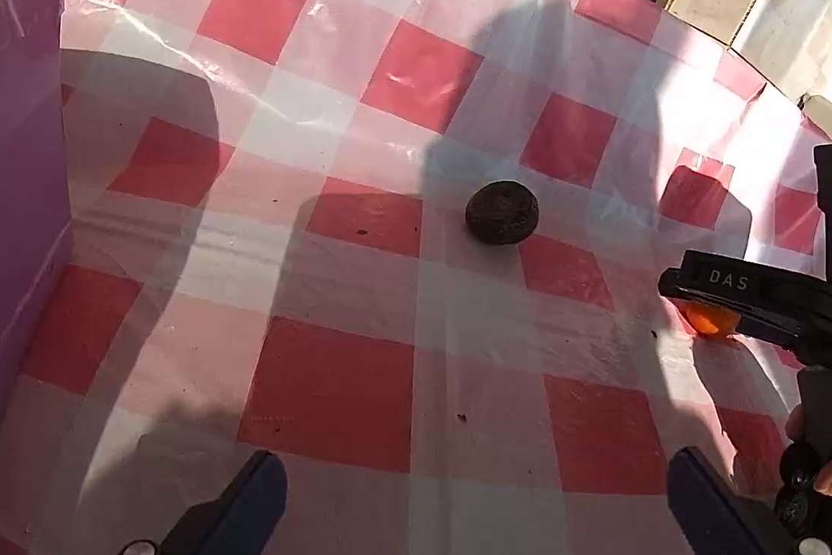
**Question:** How wide is the dark wrinkled round fruit from the gripper's point of view? Reply in plain English.
**Answer:** The real width of the dark wrinkled round fruit is roughly 3.9 centimeters.

**Question:** Give me the depth of the dark wrinkled round fruit. Reply in plain English.
**Answer:** From where the picture was taken, the dark wrinkled round fruit is about 23.9 centimeters away.

**Question:** Report the point-to-point distance between the dark wrinkled round fruit located at (501, 211) and the orange located at (711, 323). Reply in plain English.
**Answer:** distance from the dark wrinkled round fruit to the orange is roughly 14.7 centimeters

